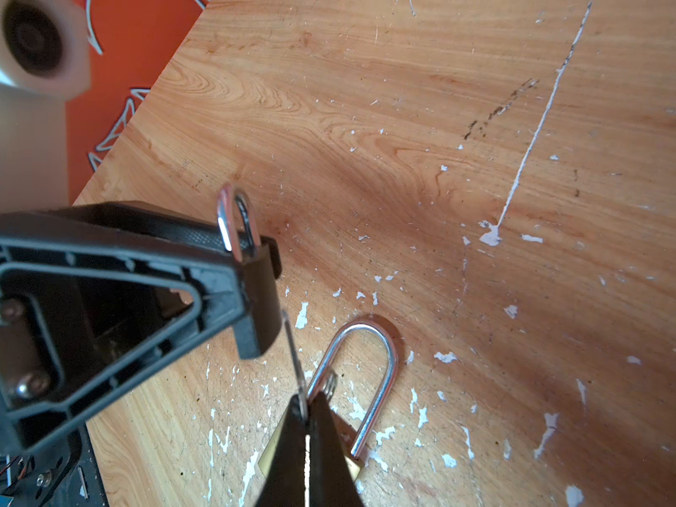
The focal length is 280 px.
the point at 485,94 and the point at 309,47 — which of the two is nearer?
the point at 485,94

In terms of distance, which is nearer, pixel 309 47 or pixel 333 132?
pixel 333 132

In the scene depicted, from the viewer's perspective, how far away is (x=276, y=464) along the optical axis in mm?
65

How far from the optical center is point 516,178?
19.7 centimetres

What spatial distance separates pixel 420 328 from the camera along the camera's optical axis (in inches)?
7.52

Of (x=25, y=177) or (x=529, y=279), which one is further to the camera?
(x=529, y=279)

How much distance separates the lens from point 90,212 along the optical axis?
10.5cm

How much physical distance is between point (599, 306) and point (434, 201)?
0.334 ft

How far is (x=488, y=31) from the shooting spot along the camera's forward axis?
23.9 centimetres

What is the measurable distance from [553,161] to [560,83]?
0.184 ft

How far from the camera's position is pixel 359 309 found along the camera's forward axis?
20.9 centimetres

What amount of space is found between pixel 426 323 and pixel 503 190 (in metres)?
0.096

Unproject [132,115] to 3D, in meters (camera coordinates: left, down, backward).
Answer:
(0.358, -0.224, -0.452)

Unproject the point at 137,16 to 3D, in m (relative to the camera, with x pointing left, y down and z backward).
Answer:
(0.341, -0.377, -0.437)

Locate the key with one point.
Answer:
(298,374)

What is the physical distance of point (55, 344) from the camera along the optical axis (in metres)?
0.078

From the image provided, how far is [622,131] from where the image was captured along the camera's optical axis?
0.605 ft

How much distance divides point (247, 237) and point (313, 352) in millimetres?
134
